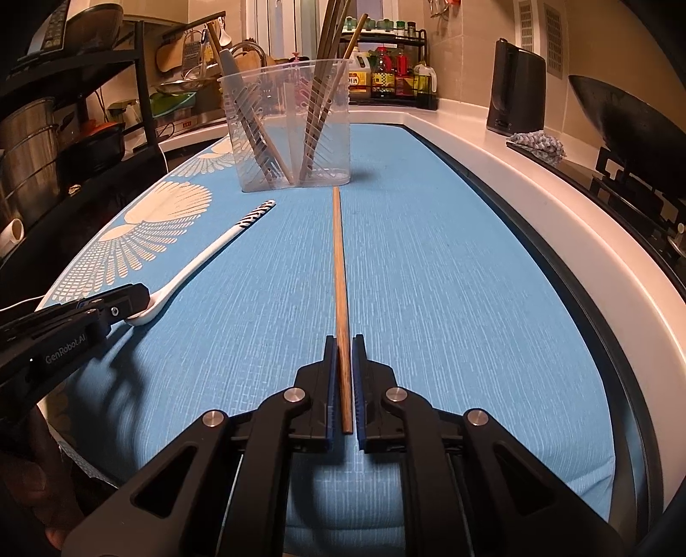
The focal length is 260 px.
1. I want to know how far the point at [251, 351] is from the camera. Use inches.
~5.0 inches
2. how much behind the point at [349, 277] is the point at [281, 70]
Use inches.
~1.4 inches
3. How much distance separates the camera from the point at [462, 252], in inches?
~7.5 inches
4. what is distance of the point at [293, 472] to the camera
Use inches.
~3.3 inches
